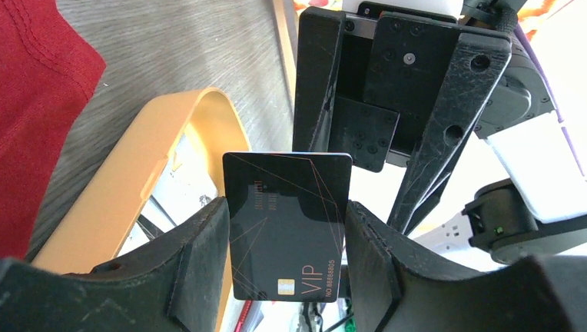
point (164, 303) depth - 7.2 cm.
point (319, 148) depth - 18.3 cm.
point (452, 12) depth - 16.1 cm.
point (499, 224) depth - 42.2 cm.
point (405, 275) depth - 6.7 cm.
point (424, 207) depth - 18.4 cm.
